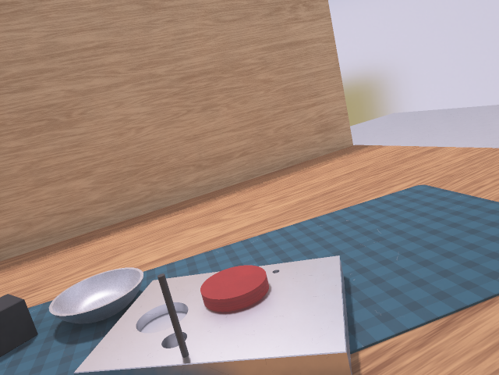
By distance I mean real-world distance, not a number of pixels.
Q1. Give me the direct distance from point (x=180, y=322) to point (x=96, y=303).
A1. Approximately 14.7 centimeters

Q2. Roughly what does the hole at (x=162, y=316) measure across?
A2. Approximately 4.1 centimeters

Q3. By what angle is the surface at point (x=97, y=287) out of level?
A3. Approximately 50°

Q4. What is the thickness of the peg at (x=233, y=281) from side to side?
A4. Approximately 5.4 centimeters

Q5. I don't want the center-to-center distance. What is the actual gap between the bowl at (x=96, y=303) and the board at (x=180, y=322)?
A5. Approximately 0.9 centimeters

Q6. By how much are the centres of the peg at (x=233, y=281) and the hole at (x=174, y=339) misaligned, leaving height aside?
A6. Approximately 6.4 centimeters

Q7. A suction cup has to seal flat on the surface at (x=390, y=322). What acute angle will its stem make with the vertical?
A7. Approximately 0°

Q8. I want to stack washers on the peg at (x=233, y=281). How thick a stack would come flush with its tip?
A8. Approximately 1.0 centimeters

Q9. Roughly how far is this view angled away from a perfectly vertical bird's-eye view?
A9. Approximately 77°

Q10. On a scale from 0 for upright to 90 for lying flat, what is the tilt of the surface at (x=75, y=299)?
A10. Approximately 41°

